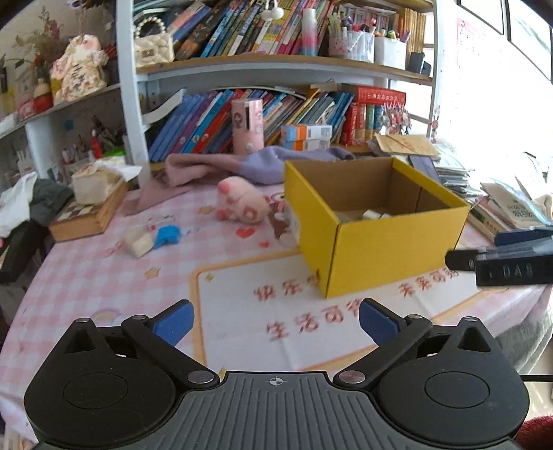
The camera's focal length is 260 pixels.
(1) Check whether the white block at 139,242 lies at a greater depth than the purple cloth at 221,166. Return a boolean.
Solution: False
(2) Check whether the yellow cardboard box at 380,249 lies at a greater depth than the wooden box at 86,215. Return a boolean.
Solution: False
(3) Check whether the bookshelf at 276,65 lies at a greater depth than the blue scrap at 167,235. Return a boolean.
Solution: True
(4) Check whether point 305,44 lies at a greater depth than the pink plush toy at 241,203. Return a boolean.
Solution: True
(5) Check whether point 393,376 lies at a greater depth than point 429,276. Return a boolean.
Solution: False
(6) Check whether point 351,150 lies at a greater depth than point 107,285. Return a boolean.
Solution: True
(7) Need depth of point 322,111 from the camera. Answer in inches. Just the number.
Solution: 29
